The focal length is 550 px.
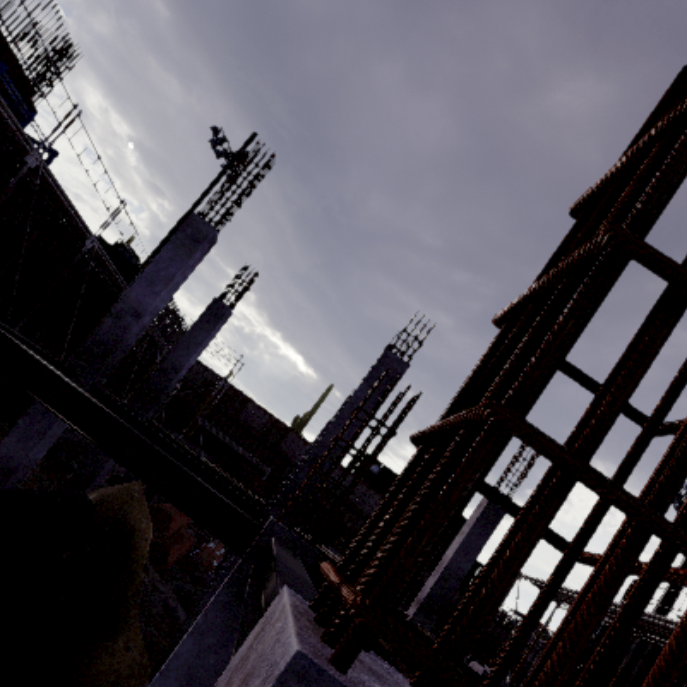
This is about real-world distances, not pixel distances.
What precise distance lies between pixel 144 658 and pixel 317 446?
5.08 meters

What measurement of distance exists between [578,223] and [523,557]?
1.03 metres

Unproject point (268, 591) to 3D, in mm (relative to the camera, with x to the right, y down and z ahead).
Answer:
(-592, 1945, 4062)

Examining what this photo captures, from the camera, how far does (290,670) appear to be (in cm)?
76

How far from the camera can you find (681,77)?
179cm

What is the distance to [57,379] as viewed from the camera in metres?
5.87

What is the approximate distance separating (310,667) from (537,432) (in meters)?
0.52

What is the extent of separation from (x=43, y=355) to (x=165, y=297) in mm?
3084

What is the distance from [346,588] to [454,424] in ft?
1.26

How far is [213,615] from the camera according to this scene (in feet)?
17.0

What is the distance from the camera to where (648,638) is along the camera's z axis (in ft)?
45.7

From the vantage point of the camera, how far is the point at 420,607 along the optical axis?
584 inches

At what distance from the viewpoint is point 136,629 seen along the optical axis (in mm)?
9523

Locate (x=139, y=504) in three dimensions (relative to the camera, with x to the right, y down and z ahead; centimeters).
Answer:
(-460, 362, 1157)

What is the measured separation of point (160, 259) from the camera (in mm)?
11357

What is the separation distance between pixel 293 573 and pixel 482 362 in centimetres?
259

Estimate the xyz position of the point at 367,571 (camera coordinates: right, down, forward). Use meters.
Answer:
(0.04, 0.44, 1.02)

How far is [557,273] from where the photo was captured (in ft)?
4.06
